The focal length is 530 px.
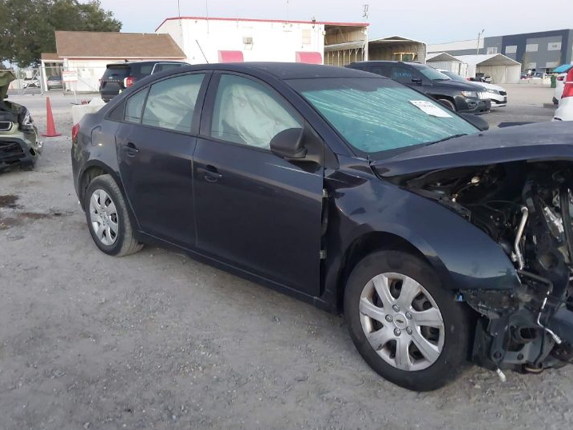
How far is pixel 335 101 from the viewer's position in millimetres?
3473

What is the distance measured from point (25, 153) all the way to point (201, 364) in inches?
248

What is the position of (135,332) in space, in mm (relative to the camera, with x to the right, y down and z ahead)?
(-999, 775, 3539)

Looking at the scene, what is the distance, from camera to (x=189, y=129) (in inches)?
153

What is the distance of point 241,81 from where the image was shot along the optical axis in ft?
12.0

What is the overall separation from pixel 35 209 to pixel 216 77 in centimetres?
375

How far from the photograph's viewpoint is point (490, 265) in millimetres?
2497

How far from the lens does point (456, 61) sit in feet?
180

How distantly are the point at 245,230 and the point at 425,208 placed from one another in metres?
1.26

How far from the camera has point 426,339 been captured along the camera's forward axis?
107 inches

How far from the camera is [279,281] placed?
11.0ft

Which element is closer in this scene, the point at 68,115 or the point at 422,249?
the point at 422,249

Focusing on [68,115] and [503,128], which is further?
[68,115]

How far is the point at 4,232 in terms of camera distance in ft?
18.3

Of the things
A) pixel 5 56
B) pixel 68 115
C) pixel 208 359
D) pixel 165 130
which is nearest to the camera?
pixel 208 359

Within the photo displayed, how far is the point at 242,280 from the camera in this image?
4.26 meters

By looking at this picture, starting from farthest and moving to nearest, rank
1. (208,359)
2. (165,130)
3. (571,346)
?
(165,130), (208,359), (571,346)

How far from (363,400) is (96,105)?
12083 millimetres

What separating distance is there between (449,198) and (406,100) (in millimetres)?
1388

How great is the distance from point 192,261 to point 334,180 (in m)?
2.13

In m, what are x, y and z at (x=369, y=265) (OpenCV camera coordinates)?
(0.45, 0.27, 2.84)

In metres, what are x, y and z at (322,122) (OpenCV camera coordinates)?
(0.22, -0.56, 3.17)

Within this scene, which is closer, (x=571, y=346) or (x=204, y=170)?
(x=571, y=346)
